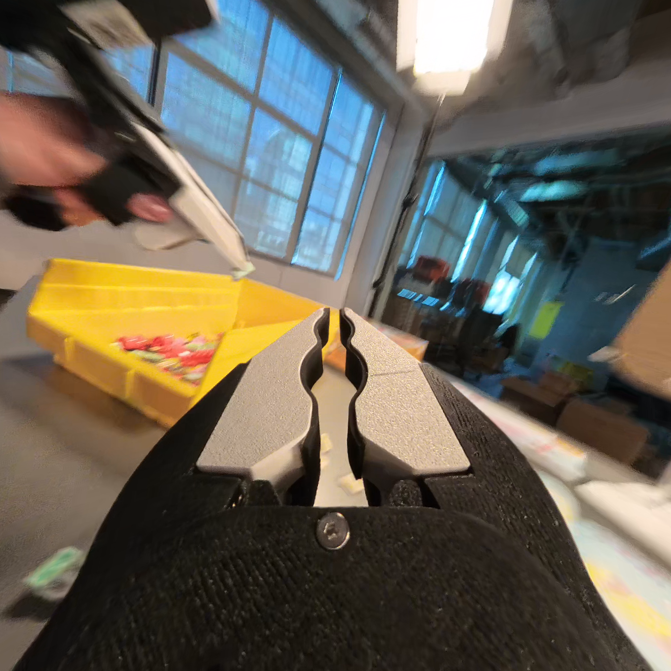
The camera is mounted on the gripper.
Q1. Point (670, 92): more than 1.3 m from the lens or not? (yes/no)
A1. yes

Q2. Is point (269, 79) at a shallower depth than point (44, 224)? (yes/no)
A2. no

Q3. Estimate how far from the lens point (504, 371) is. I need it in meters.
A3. 4.27

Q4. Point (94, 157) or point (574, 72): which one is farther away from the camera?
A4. point (574, 72)

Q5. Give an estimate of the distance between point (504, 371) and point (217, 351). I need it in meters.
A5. 4.88

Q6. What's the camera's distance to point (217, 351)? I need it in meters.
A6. 0.20

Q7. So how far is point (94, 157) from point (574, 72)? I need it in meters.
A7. 3.49

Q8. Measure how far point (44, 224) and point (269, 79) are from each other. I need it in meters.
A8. 3.37

